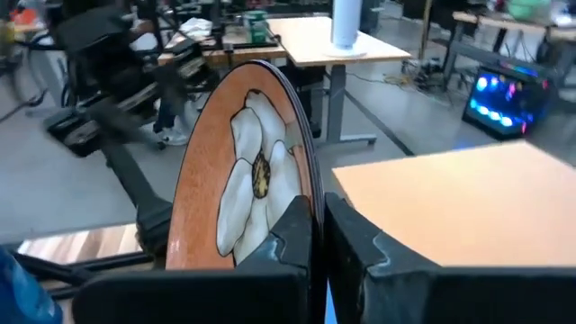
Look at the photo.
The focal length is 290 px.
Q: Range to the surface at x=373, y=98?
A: Approximately 3.48m.
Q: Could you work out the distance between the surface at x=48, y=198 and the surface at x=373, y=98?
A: Approximately 3.23m.
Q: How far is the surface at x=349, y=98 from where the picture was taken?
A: Approximately 3.51m.
